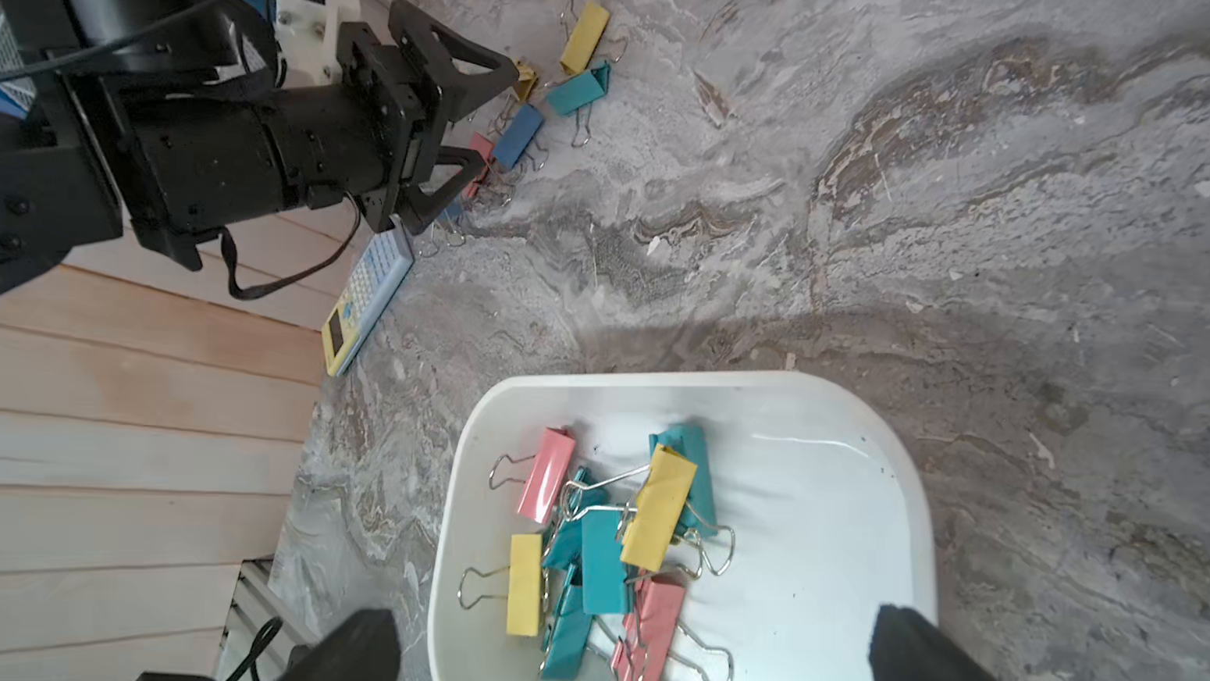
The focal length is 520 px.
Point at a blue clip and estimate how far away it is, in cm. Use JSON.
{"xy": [520, 133], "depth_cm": 45.2}
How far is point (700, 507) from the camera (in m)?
0.257
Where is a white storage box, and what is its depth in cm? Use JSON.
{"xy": [821, 501], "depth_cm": 23.5}
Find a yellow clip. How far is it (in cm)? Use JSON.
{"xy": [665, 491], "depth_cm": 24.9}
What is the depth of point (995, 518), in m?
0.197
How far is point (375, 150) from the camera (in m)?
0.289
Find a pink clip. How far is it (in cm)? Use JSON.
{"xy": [660, 599], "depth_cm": 25.7}
